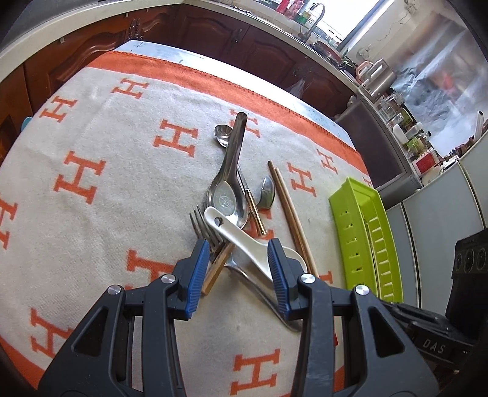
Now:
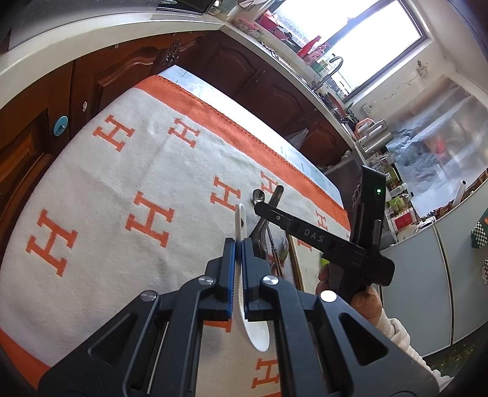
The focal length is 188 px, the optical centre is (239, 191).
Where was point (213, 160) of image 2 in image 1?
[163, 104]
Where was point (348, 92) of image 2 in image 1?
[340, 40]
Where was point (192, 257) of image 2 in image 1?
[122, 212]
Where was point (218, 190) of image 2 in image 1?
[166, 132]
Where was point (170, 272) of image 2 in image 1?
[93, 233]
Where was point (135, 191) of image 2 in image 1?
[67, 151]
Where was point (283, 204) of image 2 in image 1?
[266, 141]
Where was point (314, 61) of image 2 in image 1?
[296, 14]
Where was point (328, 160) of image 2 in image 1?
[332, 109]
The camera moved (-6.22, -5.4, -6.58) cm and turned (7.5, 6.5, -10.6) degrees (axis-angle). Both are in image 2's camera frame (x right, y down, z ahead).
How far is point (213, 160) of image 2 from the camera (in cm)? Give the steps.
In image 1: (163, 104)
Lens distortion: too large to triangulate
Estimated depth ≈ 27.4 cm
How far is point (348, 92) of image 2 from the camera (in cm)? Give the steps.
In image 1: (340, 40)
Lens distortion: too large to triangulate
Estimated depth ≈ 132.3 cm
